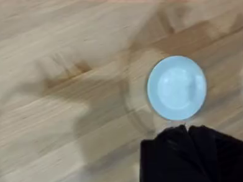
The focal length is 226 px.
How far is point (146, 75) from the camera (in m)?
0.399
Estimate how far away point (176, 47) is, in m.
0.412
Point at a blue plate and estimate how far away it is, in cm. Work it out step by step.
Location: (177, 87)
Edge pixels: (176, 55), (176, 120)
Span in the image = 120 - 55 = 65 px
Physical span: about 11.7 cm
Distance from the camera = focal length * physical span / span in the image = 226 * 11.7 / 65 = 40.7 cm
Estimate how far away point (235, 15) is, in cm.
44.1
